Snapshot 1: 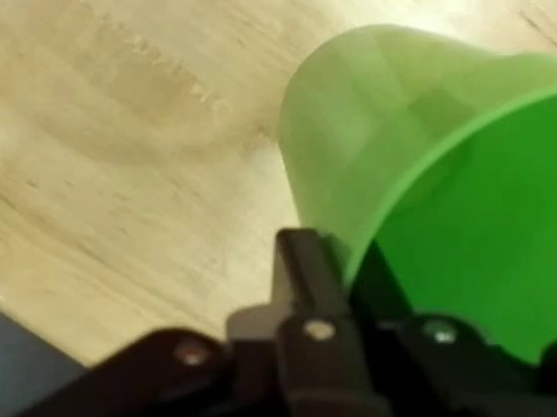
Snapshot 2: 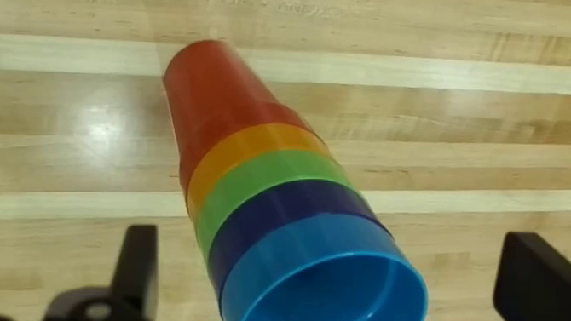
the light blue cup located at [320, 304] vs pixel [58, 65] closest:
light blue cup located at [320, 304]
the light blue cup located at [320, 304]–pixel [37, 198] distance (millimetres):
271
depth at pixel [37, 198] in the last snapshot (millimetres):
484
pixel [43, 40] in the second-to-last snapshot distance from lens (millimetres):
344
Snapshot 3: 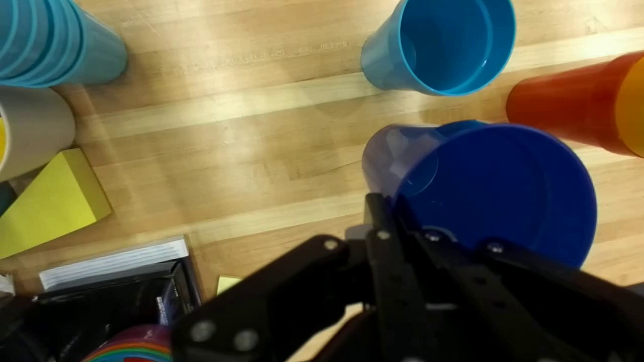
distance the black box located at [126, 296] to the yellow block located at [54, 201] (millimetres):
113
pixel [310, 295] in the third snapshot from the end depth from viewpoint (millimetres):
144
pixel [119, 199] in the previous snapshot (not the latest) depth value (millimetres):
509
